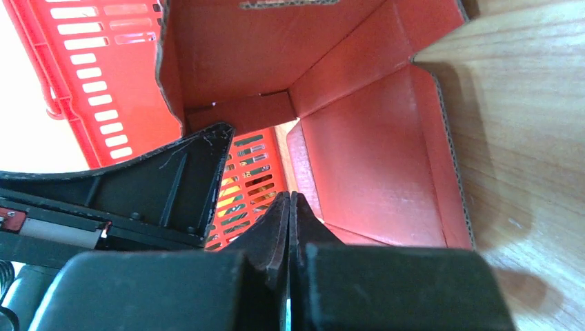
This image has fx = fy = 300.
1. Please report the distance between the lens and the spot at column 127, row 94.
0.350 m
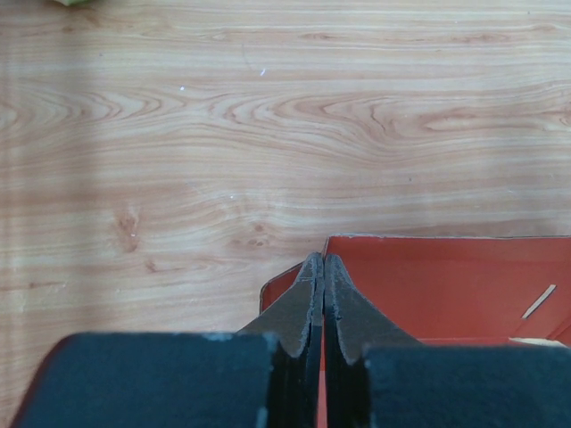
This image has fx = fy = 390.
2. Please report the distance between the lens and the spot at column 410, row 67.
0.319 m
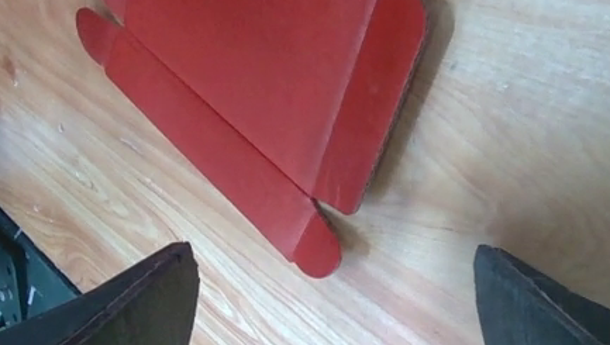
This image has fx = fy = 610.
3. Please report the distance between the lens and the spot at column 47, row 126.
0.334 m
